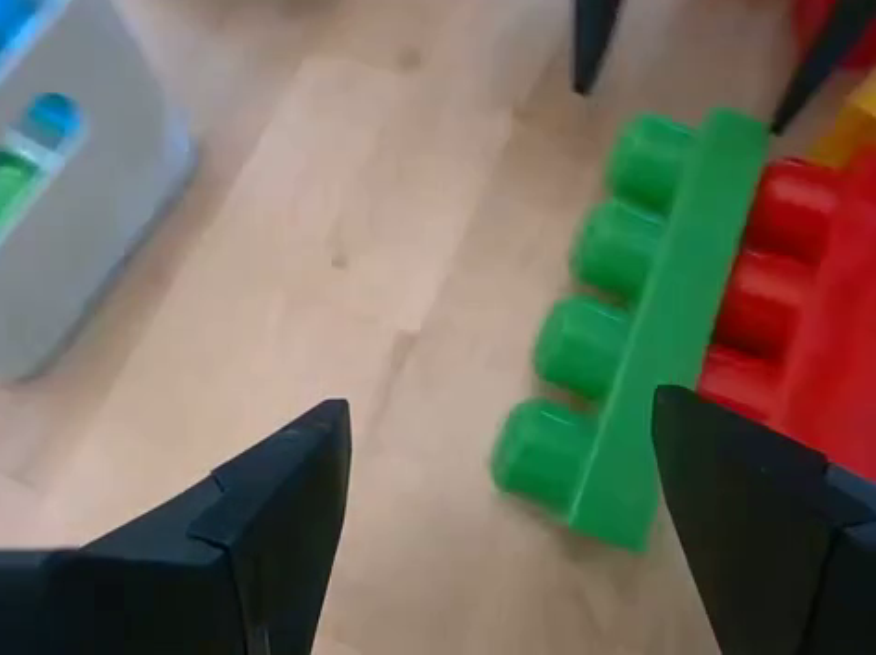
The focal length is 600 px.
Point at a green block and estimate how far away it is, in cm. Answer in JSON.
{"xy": [662, 235], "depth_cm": 17.0}
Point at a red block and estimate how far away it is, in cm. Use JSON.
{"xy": [862, 282], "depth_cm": 15.2}
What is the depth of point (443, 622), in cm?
17.0
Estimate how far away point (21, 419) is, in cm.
21.1
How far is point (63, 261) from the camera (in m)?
0.210
